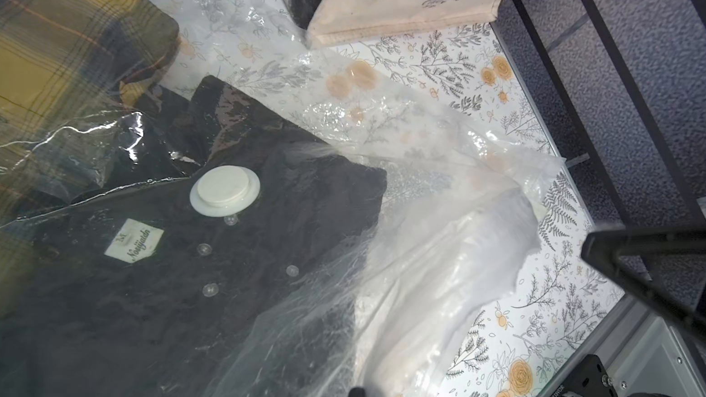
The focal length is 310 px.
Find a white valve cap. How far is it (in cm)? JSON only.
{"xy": [224, 190], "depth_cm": 26.4}
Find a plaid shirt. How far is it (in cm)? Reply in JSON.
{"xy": [16, 52], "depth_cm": 21.3}
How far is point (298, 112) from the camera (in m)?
0.338
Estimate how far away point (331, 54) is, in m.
0.372
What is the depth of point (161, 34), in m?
0.251
